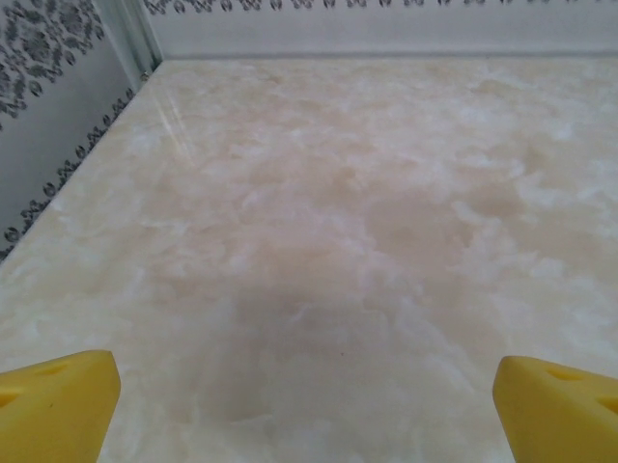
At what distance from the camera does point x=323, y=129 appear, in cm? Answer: Around 33.9 cm.
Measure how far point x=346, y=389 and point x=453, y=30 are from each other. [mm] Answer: Straight line: 395 mm.
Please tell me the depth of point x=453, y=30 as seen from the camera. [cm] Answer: I'd estimate 40.9 cm.
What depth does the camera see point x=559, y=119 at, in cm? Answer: Roughly 31.4 cm from the viewpoint.
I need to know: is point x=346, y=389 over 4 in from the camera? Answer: yes
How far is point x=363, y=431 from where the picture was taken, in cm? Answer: 18.5 cm or so.
